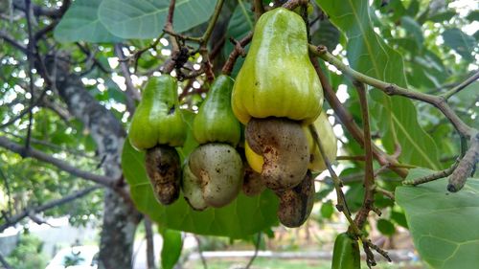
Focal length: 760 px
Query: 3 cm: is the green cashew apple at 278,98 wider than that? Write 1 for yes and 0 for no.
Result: 1
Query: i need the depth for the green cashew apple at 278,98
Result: approximately 15.2 in
